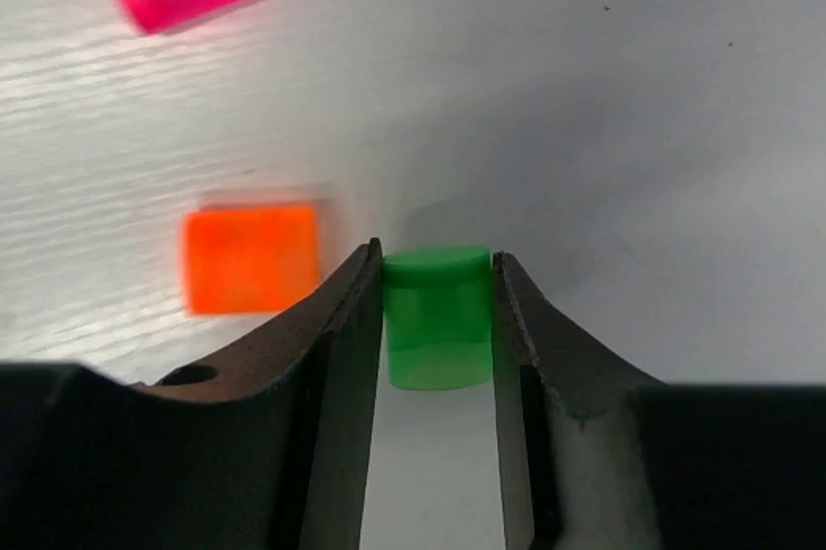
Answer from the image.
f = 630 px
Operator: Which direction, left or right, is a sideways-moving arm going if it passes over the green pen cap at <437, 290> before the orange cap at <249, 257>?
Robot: left
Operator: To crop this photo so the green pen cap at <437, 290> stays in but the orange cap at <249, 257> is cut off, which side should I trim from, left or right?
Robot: left
